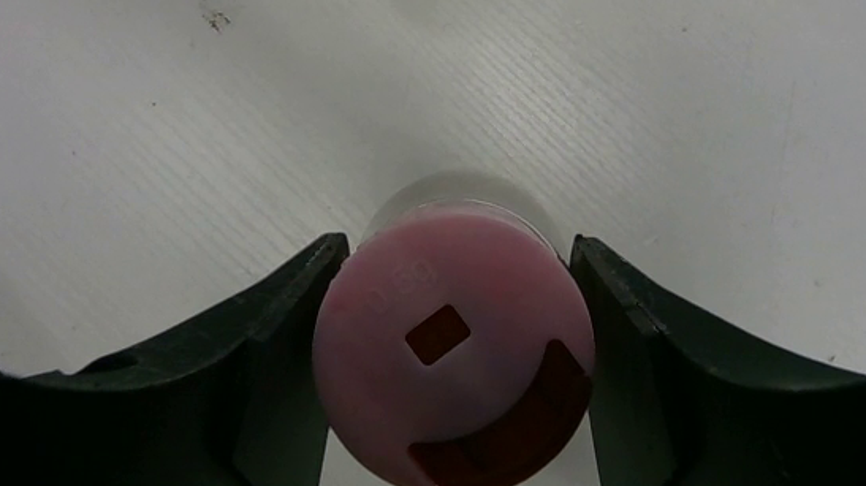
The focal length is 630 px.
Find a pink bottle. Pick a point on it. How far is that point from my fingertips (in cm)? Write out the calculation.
Where the fingertips would meet: at (458, 249), depth ≈ 14.9 cm
Pink bottle: at (455, 339), depth ≈ 9.9 cm
Ahead = object depth − fingertip depth = 9.9 − 14.9 = -5.0 cm
Right of the fingertips ≈ -0.1 cm
Down from the fingertips ≈ 0.7 cm
Straight-line distance = √(ahead² + right² + down²) = √((-5.0)² + (-0.1)² + 0.7²) = 5.0 cm
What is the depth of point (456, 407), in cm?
9.9
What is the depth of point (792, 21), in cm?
20.4
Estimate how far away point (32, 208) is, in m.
0.207
